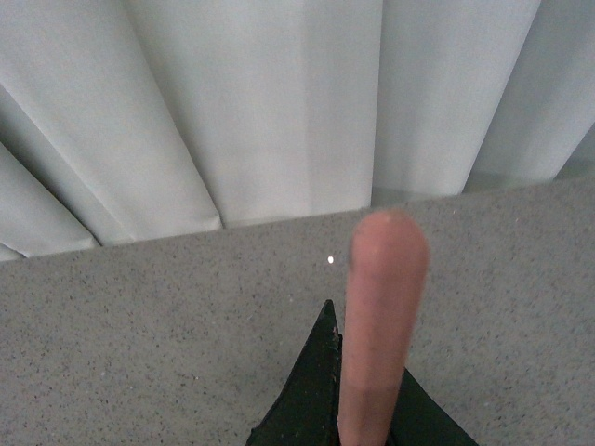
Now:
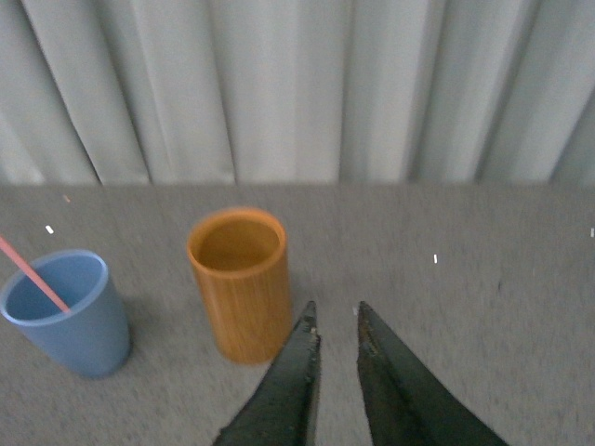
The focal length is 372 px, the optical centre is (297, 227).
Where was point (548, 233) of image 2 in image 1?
out of view
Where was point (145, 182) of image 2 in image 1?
[89, 246]
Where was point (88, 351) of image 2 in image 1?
out of view
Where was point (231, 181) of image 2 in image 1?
[215, 226]
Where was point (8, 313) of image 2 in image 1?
out of view
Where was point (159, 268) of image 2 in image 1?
[141, 434]
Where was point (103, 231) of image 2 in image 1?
[43, 365]
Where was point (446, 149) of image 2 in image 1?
[530, 136]
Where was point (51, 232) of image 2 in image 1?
out of view
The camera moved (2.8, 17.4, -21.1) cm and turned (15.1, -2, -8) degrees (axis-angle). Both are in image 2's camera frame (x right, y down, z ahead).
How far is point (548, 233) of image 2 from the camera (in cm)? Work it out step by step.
In image 1: out of view, so can't triangulate
Depth by eye ≈ 51.2 cm
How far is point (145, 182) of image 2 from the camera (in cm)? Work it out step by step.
In image 1: (89, 246)
Lens distortion: small
Without the rotation = (89, 246) rotated by (-15.1, 2, 8) degrees = (91, 317)
Parallax in y = 317 - 182 = 135 px
Pixels from centre = 317 - 227 = 90 px
Depth = (focal length * move down - pixels from centre * move ahead) / parallax = (372 * 17.4 - 90 * (-21.1)) / 135 = (6472.8 - (-1899)) / 135 = 8371.8 / 135 = 62.0 cm
